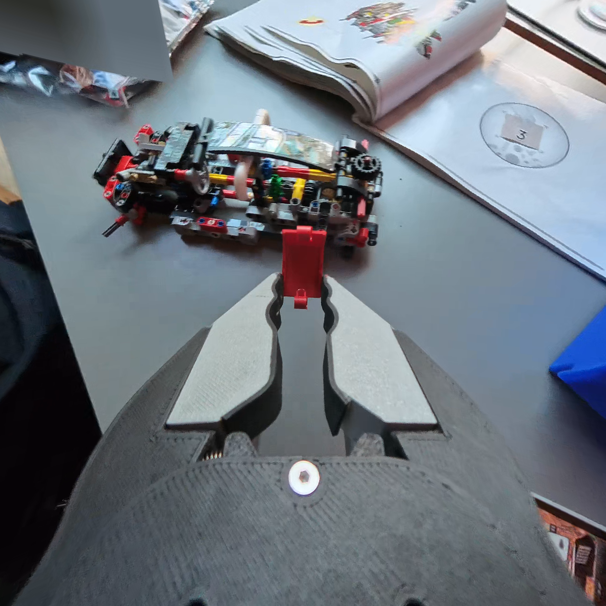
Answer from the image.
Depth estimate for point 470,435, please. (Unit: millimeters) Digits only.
61
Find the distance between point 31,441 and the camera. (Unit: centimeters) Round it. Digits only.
22
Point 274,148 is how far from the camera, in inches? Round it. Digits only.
6
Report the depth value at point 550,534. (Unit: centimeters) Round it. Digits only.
15
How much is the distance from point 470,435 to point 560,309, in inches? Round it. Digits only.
8
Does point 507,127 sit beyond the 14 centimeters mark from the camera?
yep
